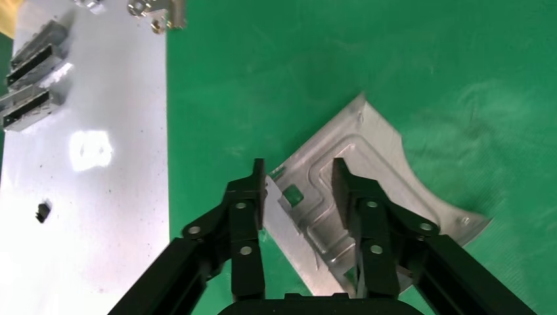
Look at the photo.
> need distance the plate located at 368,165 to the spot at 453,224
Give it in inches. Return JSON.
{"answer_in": 2.9}
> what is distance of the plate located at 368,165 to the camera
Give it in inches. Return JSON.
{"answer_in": 9.0}
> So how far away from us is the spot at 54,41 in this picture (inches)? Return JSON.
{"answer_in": 17.9}
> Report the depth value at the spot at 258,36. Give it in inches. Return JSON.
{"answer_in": 11.4}
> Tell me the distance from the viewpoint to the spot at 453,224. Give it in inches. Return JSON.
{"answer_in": 8.1}
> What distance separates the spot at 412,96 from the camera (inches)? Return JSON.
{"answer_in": 9.2}
